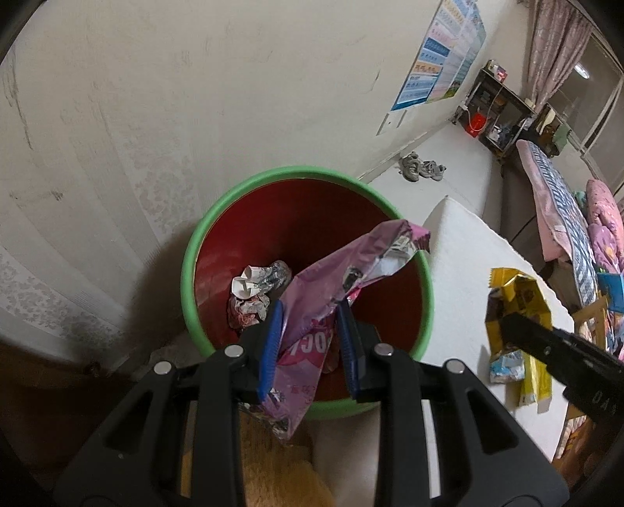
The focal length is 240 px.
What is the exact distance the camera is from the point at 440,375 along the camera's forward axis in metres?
0.06

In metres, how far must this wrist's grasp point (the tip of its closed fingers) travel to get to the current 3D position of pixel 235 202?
0.15

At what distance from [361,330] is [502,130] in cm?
284.1

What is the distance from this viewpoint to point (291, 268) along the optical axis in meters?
0.41

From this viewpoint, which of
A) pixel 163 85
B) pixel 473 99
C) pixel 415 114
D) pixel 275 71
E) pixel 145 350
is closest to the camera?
pixel 163 85

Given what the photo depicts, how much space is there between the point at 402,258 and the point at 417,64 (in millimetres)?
735

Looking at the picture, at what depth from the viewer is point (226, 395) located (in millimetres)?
57

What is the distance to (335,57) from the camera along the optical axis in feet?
0.99

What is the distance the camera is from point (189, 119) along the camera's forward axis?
21.8 cm

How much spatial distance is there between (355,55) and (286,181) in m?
0.30

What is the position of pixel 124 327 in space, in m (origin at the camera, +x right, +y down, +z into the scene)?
(-0.369, 0.164, 0.348)

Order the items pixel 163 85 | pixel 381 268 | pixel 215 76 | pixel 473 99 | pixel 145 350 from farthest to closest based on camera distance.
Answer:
pixel 473 99 > pixel 145 350 > pixel 215 76 > pixel 163 85 > pixel 381 268

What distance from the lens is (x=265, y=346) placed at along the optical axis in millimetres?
84

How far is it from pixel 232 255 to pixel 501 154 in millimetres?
2768

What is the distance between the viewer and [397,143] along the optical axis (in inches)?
38.29

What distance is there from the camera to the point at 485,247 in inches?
12.48

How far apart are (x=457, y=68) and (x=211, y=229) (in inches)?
54.95

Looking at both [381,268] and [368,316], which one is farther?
[368,316]

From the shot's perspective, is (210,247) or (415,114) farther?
(415,114)

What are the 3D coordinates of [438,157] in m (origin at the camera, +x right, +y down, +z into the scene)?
(0.838, -0.574, 1.350)

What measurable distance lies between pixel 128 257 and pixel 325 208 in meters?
0.29

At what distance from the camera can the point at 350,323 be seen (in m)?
0.10

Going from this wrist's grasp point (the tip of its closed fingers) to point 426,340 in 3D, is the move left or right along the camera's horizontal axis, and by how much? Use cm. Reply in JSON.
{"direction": "right", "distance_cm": 10.3}

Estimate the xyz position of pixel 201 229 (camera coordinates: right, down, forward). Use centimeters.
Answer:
(-10.0, -1.4, 20.3)

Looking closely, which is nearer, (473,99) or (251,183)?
(251,183)

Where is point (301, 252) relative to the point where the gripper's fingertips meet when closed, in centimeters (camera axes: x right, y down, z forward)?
(-1.4, -2.3, 24.0)

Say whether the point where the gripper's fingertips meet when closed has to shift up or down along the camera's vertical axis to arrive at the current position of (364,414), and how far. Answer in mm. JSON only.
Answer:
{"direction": "down", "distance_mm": 117}
